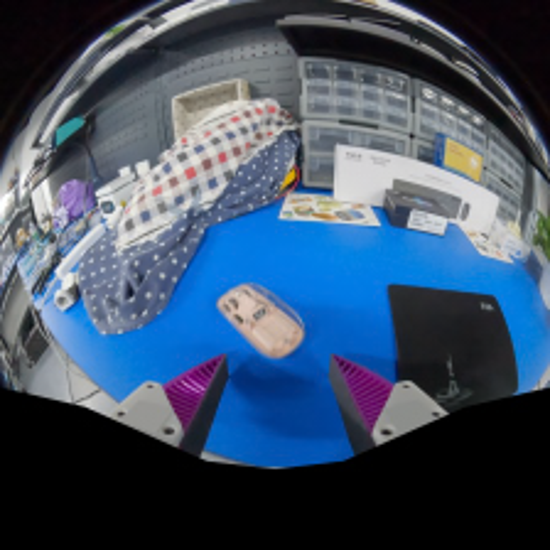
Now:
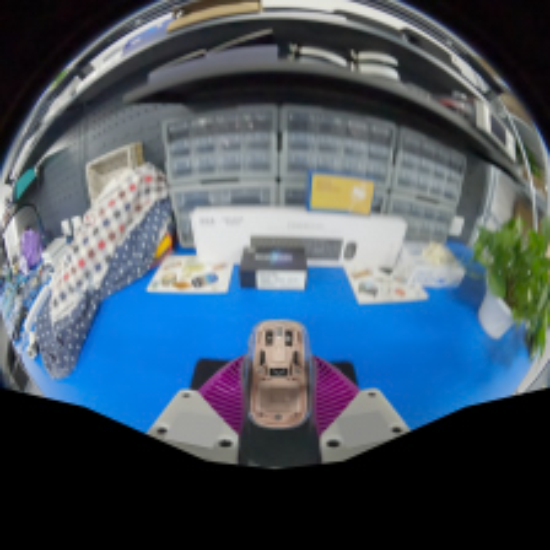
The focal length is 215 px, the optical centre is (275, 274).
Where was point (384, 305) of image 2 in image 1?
[495, 261]
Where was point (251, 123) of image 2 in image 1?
[389, 83]
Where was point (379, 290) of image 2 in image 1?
[487, 249]
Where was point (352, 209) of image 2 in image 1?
[469, 175]
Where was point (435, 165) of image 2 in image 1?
[509, 157]
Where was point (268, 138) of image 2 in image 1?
[405, 99]
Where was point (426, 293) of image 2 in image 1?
[511, 260]
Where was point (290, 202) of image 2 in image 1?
[421, 158]
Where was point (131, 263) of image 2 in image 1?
[258, 186]
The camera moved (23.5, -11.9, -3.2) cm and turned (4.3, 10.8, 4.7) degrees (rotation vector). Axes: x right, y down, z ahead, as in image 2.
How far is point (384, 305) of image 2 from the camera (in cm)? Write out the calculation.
Match in image 1: (495, 261)
Lens distortion: too large to triangulate
Depth by eye ~ 43.5 cm
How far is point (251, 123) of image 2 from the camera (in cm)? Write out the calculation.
Match in image 1: (389, 83)
Lens distortion: too large to triangulate
Depth by eye ~ 39.7 cm
